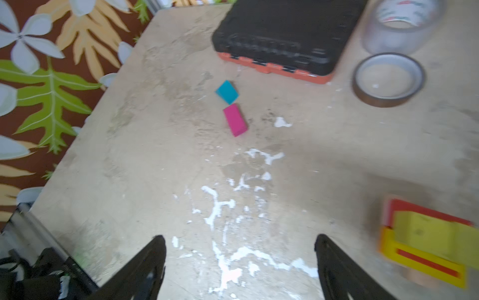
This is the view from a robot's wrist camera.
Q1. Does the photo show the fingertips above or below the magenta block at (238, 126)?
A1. Below

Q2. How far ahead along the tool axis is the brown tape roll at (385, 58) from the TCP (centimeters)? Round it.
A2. 25 cm

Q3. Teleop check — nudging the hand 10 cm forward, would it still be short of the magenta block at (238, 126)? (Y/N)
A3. Y

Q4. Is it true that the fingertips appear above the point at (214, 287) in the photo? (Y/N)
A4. Y

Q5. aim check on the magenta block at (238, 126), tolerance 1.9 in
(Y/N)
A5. Y

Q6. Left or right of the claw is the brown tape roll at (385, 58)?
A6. Right

